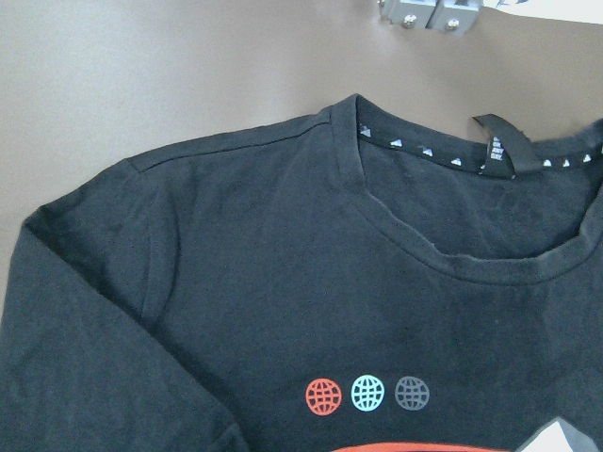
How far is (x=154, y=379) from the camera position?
7.86 inches

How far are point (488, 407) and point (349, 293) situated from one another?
0.302ft

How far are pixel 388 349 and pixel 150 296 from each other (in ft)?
0.409

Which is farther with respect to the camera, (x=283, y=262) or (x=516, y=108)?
(x=516, y=108)

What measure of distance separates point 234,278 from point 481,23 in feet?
0.899

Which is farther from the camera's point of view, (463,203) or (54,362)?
(463,203)

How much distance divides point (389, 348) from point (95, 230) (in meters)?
0.167

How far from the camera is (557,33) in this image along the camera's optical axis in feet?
1.145

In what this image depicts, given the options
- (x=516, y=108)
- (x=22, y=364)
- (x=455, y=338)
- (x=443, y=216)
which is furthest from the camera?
(x=516, y=108)

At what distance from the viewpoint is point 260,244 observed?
24.1cm

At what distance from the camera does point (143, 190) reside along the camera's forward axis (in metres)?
0.242

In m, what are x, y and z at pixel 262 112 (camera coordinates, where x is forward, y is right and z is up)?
(0.280, -0.025, 0.074)

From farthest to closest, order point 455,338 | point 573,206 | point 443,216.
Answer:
1. point 573,206
2. point 443,216
3. point 455,338

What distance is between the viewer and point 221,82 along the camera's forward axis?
0.286 m

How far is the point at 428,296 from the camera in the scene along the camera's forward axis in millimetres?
242

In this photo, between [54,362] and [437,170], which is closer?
[54,362]

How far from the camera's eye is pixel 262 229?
24.4 centimetres

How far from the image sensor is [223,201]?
0.809 feet

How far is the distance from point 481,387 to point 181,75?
257 millimetres

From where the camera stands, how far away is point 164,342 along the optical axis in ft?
0.706

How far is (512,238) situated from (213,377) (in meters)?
0.192

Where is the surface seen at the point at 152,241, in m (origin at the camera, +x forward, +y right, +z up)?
(0.231, -0.079, -0.007)

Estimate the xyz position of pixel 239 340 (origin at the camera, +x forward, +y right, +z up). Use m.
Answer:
(0.220, -0.031, -0.056)
